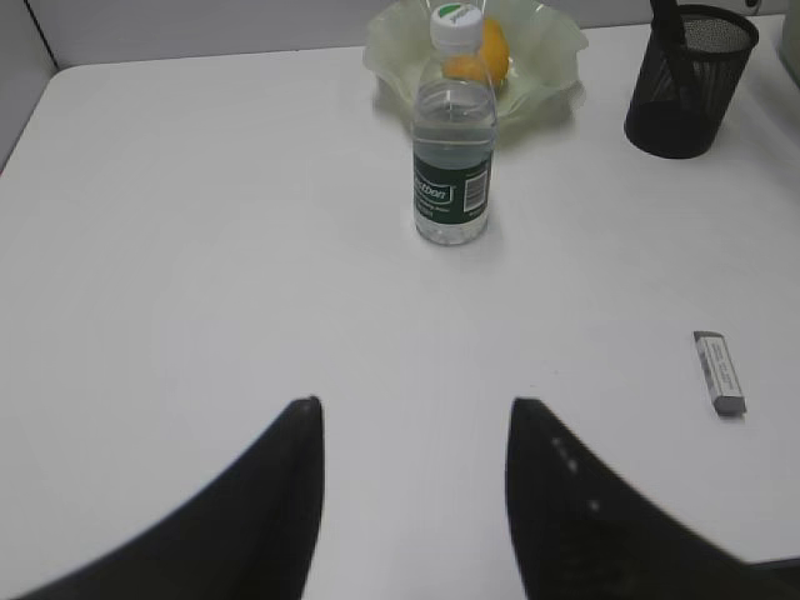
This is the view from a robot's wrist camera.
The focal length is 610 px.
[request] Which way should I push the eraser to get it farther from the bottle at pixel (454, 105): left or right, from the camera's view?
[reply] right
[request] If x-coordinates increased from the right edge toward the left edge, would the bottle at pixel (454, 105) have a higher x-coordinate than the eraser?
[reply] yes
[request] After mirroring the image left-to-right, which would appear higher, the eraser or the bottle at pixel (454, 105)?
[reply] the bottle
